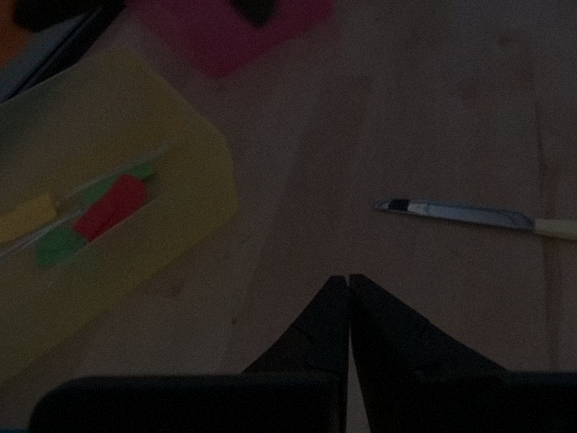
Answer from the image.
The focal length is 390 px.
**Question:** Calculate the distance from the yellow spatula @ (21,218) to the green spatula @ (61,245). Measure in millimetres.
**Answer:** roughly 58 mm

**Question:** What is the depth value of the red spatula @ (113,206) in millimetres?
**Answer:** roughly 308 mm

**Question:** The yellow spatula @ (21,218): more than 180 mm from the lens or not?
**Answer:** yes

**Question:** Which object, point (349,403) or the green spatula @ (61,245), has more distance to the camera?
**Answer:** the green spatula @ (61,245)

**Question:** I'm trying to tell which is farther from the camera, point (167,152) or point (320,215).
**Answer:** point (167,152)

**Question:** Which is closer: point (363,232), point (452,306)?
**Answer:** point (452,306)

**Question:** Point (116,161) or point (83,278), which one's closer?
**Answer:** point (83,278)

